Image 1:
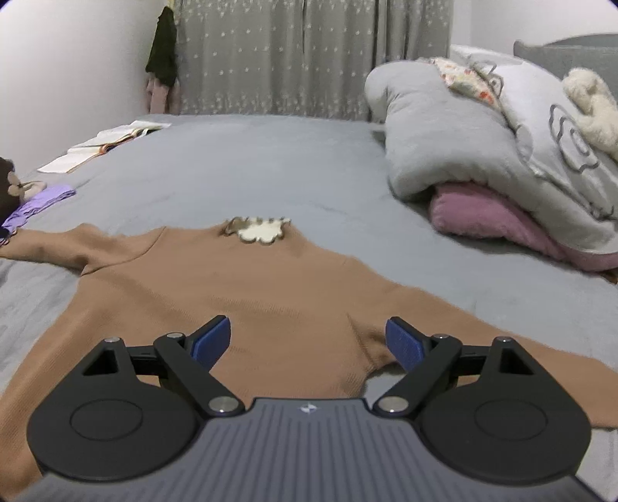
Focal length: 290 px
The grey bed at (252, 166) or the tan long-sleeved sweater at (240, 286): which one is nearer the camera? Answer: the tan long-sleeved sweater
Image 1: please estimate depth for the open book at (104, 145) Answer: about 35.5 inches
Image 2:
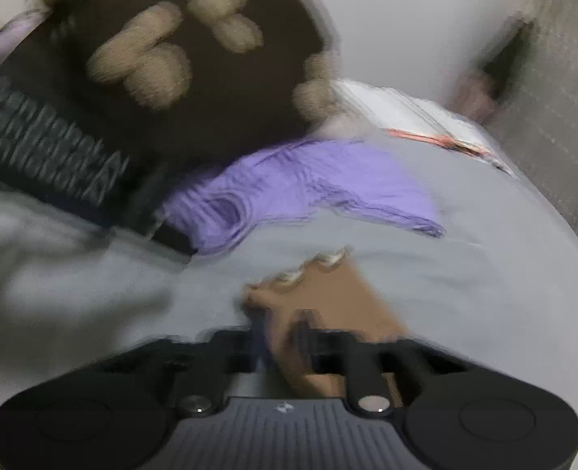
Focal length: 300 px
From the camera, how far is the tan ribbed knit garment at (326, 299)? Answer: about 6.8 inches
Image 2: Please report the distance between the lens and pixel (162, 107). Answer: about 7.8 inches
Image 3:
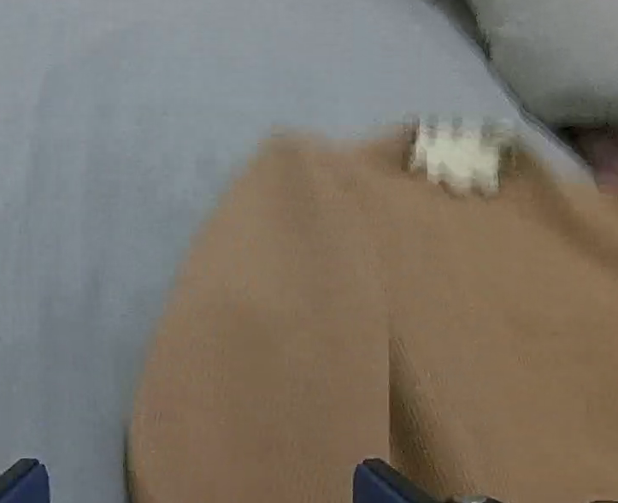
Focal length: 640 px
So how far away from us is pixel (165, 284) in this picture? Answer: about 10.0 inches
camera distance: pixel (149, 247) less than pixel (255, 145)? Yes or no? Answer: yes
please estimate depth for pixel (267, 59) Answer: about 18.3 inches
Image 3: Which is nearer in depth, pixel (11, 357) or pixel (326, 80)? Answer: pixel (11, 357)
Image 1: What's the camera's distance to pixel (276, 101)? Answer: about 84.6 inches
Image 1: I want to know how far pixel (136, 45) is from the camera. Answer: about 63.7 inches
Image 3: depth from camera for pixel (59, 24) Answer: about 15.2 inches
